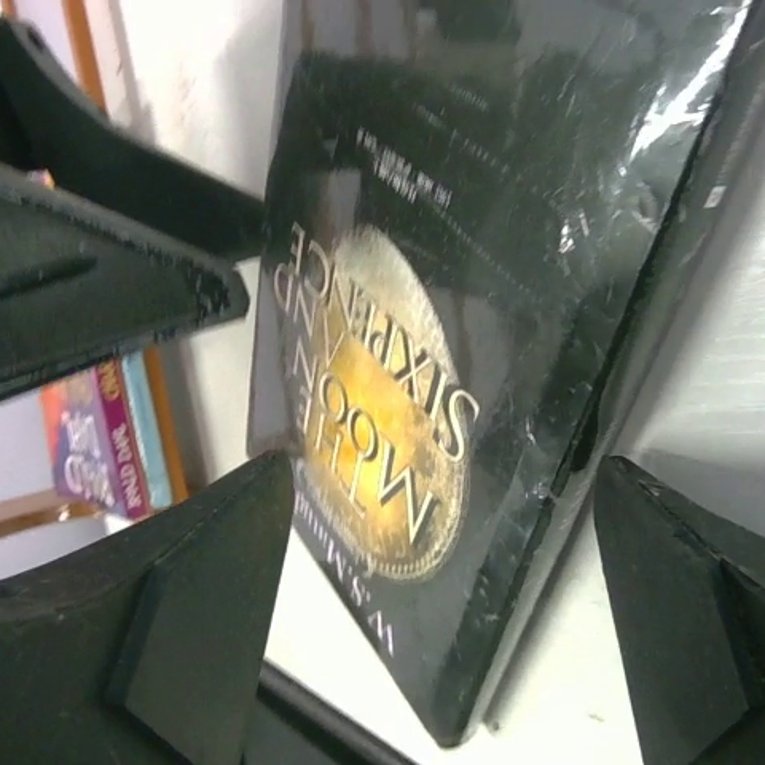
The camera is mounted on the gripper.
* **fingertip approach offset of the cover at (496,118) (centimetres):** 5.0
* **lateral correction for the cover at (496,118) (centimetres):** right by 1.2
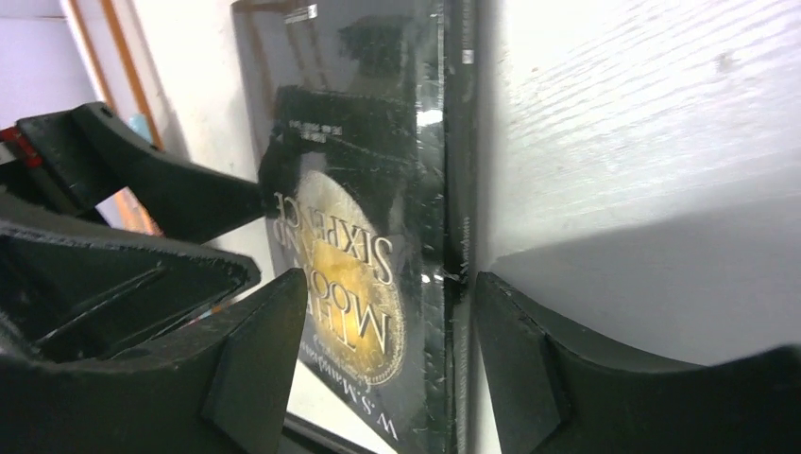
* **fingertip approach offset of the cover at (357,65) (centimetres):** 6.1
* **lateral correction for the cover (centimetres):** left by 1.2
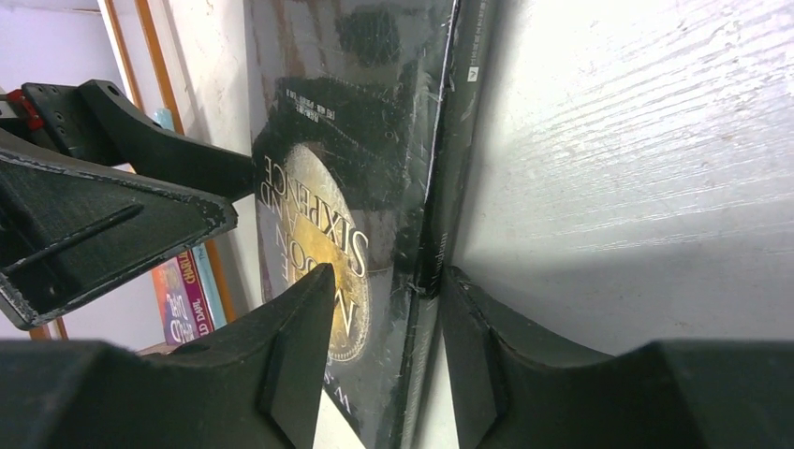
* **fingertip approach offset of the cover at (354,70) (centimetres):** 4.9
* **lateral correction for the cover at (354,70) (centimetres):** left by 1.1
